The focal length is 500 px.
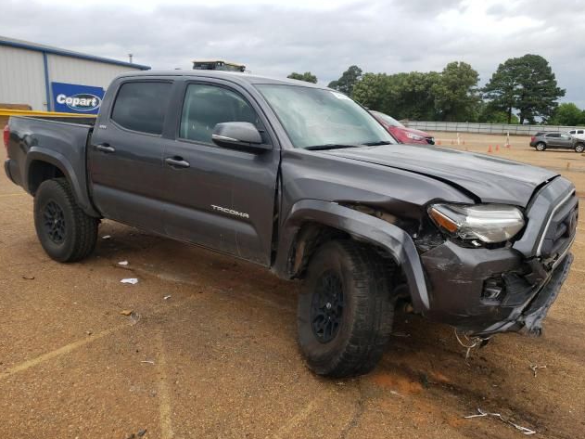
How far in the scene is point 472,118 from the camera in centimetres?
7741

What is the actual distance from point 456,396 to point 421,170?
1379 millimetres

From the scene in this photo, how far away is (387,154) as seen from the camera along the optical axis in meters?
3.35

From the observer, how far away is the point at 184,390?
2973 millimetres

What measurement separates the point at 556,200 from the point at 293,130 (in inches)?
67.2

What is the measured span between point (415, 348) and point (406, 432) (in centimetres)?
103

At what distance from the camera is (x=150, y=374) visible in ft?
10.3

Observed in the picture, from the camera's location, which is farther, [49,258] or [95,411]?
[49,258]

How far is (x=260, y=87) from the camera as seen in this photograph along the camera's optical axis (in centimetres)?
375

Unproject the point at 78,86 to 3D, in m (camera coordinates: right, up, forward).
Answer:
(-11.73, 7.26, 27.67)

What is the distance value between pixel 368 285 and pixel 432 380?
866 millimetres

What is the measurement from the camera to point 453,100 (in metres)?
73.9

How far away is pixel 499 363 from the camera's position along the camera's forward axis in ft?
11.4

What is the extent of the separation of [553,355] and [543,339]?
280 millimetres

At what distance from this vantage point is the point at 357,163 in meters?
2.99

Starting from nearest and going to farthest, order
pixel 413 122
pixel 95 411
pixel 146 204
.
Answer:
pixel 95 411
pixel 146 204
pixel 413 122

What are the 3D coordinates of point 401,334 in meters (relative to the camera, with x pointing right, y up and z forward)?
(0.84, -0.88, 3.86)

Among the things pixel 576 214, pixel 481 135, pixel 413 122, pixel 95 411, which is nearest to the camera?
pixel 95 411

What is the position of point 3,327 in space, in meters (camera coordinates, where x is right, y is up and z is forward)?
(-2.10, -0.78, 3.66)

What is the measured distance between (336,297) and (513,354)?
149 centimetres

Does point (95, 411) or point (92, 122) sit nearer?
point (95, 411)

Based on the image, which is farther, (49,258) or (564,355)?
(49,258)

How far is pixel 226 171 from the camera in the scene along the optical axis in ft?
11.7
